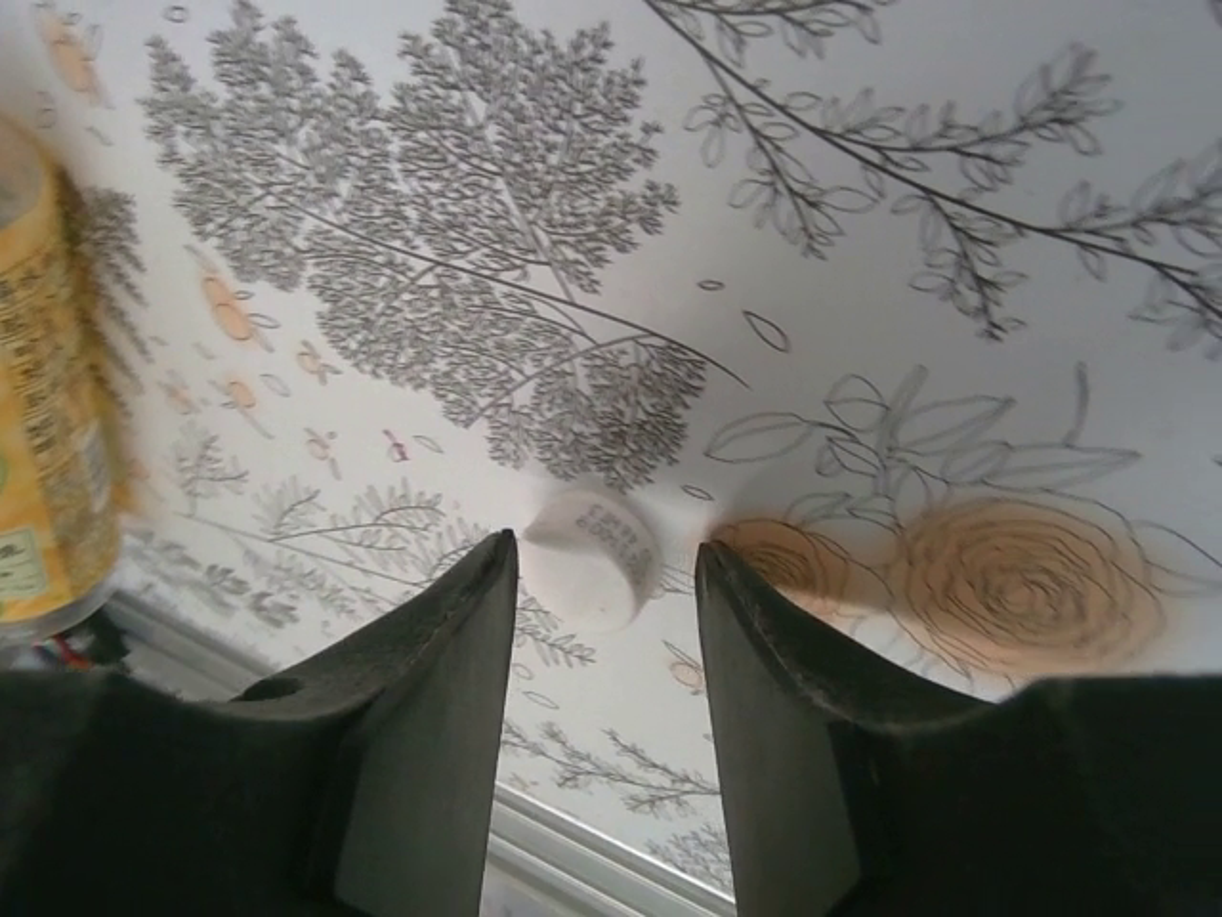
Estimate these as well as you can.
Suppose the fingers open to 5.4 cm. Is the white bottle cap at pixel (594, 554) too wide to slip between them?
no

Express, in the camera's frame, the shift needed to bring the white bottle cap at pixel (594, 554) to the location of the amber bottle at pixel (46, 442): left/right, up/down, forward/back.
left: 15.1 cm; up: 2.3 cm; forward: 5.7 cm

